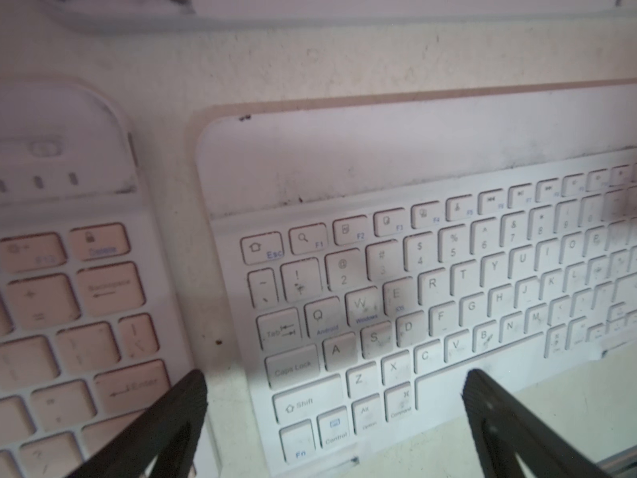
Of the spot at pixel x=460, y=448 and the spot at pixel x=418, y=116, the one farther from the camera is the spot at pixel x=460, y=448.
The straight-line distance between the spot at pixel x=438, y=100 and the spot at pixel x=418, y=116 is 11 mm.
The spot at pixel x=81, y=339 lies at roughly 93 mm from the camera.
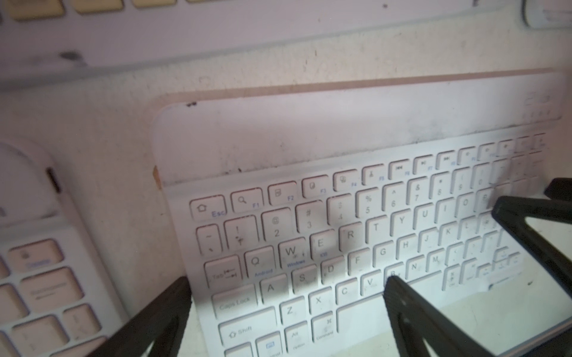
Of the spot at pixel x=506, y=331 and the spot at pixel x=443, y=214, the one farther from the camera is the spot at pixel x=506, y=331.
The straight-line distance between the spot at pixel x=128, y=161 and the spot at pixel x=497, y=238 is 230 mm.
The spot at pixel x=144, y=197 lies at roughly 82 mm from the camera.
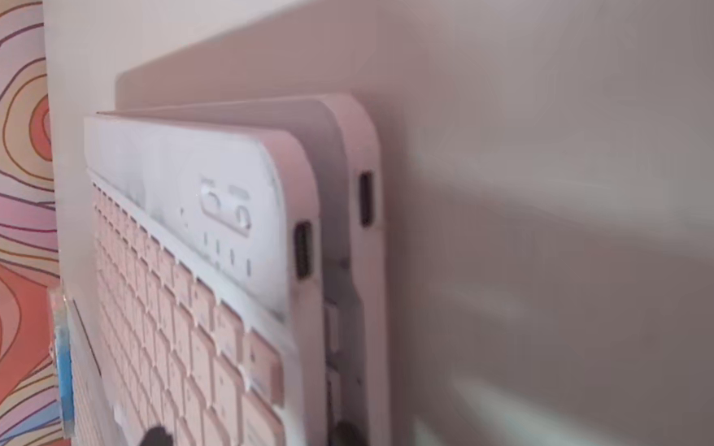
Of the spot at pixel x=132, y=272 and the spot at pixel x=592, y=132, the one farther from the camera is the spot at pixel x=132, y=272.
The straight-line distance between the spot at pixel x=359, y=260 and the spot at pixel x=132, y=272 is 115 mm.
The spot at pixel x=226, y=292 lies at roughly 105 mm from the camera.
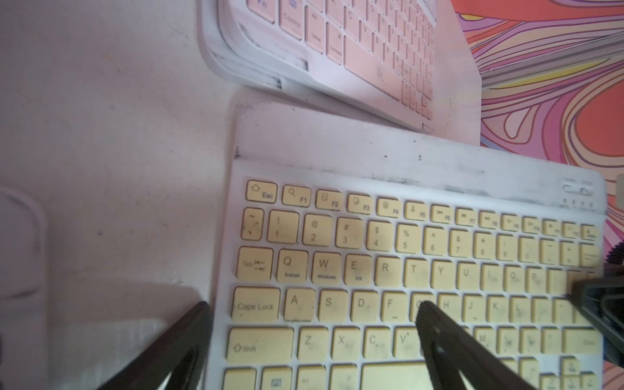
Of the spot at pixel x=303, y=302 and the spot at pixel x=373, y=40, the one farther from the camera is the spot at pixel x=373, y=40.
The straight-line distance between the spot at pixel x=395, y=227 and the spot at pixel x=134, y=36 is 135 mm.
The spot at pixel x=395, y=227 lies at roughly 119 mm from the camera.
